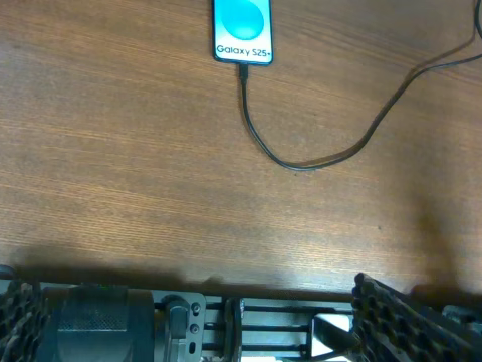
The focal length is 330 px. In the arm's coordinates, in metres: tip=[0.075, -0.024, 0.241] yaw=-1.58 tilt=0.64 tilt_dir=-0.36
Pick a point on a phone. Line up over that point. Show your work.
Phone: pixel (243, 30)
Where the gripper would land: (138, 246)
Error right in the image ≈ 0.115 m
Error up in the image ≈ 0.257 m
Image right, in the arm's axes = (cos(yaw), sin(yaw)) = (cos(-1.58), sin(-1.58)) = (-0.009, -1.000)
Image up, in the arm's axes = (-sin(yaw), cos(yaw)) = (1.000, -0.009)
Move = error right × image right + error up × image up = 0.115 × (-0.009, -1.000) + 0.257 × (1.000, -0.009) = (0.256, -0.117) m
Target = tip + move = (0.075, -0.024) + (0.256, -0.117) = (0.331, -0.141) m
Distance to move = √(0.256² + (-0.117)²) = 0.281 m
Lined up to begin with (within 0.02 m)? 0.281 ≥ 0.02, so no
